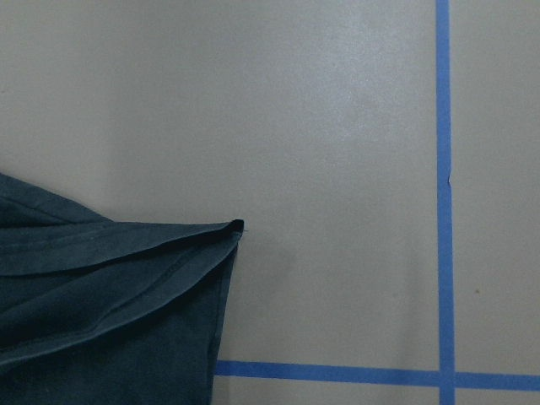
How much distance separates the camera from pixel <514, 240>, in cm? 26.5 cm
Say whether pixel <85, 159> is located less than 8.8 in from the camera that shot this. no
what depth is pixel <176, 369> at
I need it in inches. 9.8 in
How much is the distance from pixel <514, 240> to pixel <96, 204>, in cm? 29.0 cm
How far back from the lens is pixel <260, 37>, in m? 0.292 m
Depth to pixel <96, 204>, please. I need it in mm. 276 mm
